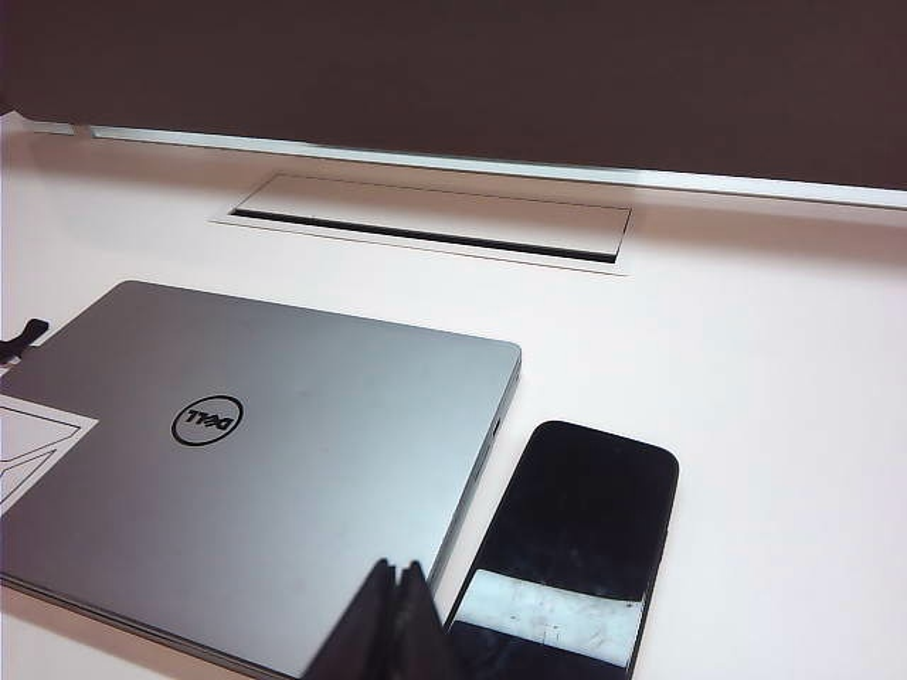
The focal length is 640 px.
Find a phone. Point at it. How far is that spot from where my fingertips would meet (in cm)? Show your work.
Where the fingertips would meet: at (401, 588), depth ≈ 9.6 cm
Phone: at (570, 546), depth ≈ 30.8 cm
Ahead = object depth - fingertip depth = 30.8 - 9.6 = 21.2 cm
Right of the fingertips ≈ 6.1 cm
Down from the fingertips ≈ 6.2 cm
Total distance = sqrt(ahead^2 + right^2 + down^2) = sqrt(21.2^2 + 6.1^2 + 6.2^2) = 22.9 cm
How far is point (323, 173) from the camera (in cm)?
68.9
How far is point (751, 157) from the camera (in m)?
0.555
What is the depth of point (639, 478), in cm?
33.6
